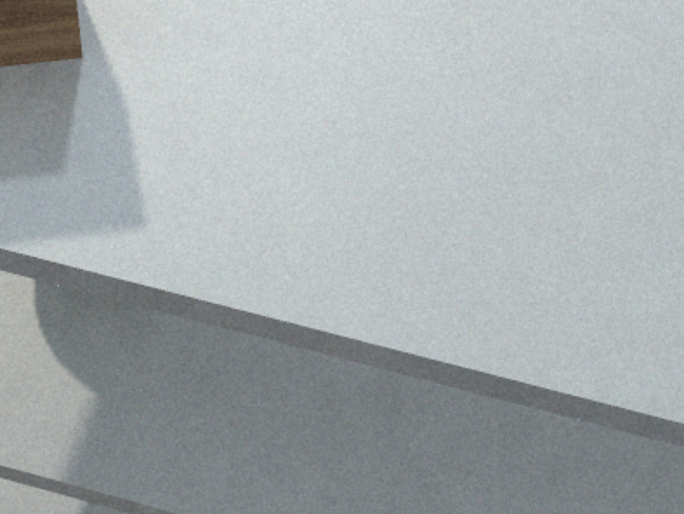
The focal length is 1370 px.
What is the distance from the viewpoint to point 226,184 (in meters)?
0.387

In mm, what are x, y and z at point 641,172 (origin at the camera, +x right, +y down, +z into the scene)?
(87, -24, 401)

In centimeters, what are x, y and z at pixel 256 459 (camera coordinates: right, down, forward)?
(-3.1, 7.3, 49.8)

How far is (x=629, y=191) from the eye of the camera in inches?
15.62

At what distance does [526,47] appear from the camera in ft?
1.397

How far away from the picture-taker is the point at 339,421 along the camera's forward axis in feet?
1.671

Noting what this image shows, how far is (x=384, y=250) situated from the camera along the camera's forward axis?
378mm

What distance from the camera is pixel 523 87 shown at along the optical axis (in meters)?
0.416

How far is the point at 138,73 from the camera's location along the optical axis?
40.7 centimetres

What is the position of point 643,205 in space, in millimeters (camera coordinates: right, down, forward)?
(86, -15, 394)

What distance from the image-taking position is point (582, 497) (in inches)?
19.69

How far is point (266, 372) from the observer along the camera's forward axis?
51.8cm
